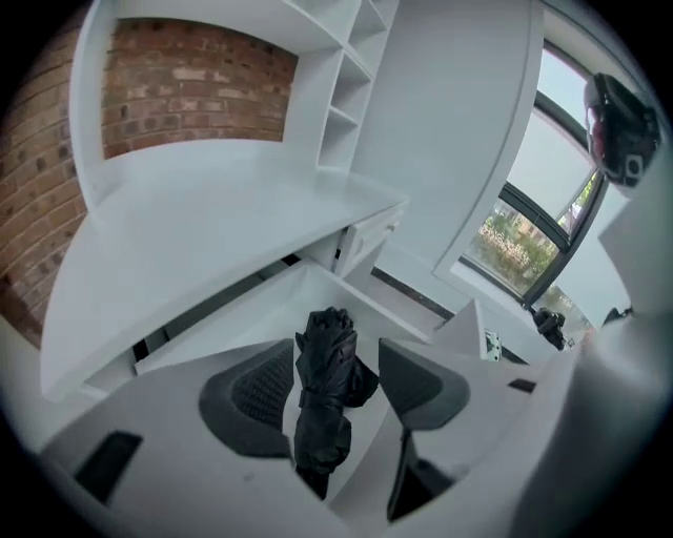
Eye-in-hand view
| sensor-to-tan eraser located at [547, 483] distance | not in view |
| camera-to-surface at [441, 132] distance | 65cm |
| line length the surface at [288, 121] to the surface at [251, 373] | 86cm |
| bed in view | no |
